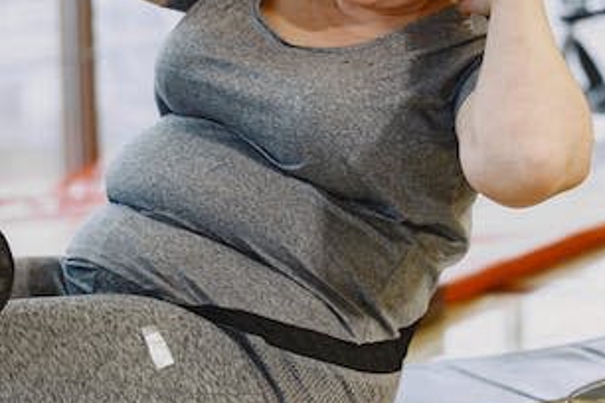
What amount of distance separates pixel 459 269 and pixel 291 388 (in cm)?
250

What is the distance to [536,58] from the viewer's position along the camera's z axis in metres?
1.83

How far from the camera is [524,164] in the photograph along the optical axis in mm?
1781

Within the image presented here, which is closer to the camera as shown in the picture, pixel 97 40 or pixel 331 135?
pixel 331 135

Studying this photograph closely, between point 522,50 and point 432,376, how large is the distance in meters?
0.50

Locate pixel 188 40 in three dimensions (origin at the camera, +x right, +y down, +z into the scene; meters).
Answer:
(-0.12, -0.17, 2.04)

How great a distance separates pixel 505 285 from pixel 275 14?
8.25 ft

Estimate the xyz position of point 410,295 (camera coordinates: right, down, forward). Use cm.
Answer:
(11, 9, 199)

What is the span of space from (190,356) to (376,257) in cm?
22

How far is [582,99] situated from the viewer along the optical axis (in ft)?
6.12

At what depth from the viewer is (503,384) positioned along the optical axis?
7.04 ft

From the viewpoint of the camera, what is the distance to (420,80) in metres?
1.94

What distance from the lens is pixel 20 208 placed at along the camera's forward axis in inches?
205

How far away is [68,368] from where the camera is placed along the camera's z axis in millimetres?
1772

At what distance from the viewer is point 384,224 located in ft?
6.42

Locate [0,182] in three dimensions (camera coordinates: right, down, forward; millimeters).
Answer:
(-903, -56, 5980)

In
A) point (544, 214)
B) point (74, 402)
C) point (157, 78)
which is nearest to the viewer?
point (74, 402)

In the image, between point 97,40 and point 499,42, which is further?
point 97,40

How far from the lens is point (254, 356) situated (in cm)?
189

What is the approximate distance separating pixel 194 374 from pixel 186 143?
270mm

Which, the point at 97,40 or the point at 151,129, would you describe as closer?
the point at 151,129

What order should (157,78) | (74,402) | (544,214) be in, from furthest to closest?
(544,214), (157,78), (74,402)

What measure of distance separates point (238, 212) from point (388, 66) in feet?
0.67
